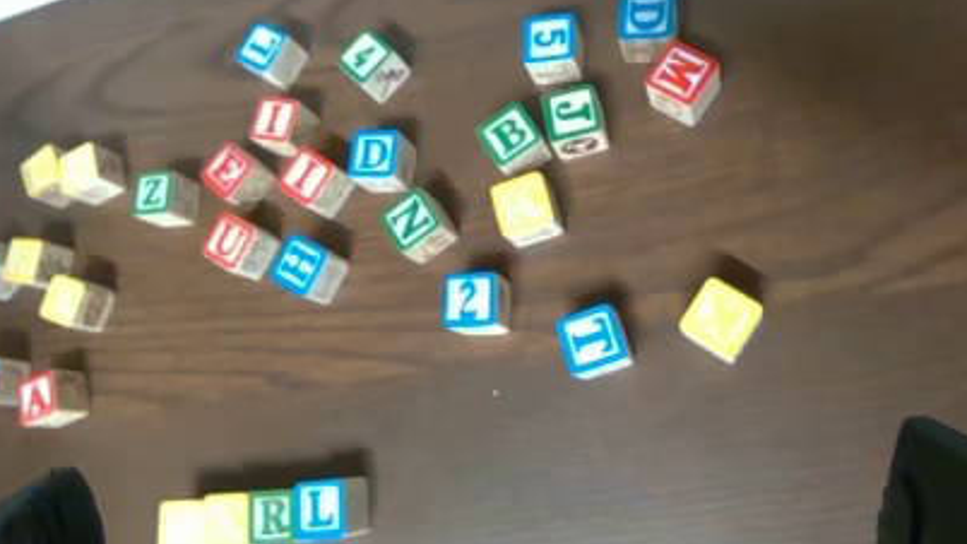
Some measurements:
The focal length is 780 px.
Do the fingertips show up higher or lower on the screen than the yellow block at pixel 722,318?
Lower
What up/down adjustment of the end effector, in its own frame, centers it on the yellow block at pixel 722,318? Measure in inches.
Down: 5.1 inches
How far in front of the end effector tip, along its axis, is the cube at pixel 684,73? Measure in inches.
13.7 inches
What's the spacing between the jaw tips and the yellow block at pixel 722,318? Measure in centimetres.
31.3 centimetres
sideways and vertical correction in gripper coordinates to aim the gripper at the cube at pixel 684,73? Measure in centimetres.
Right: 11.5 centimetres; down: 3.1 centimetres
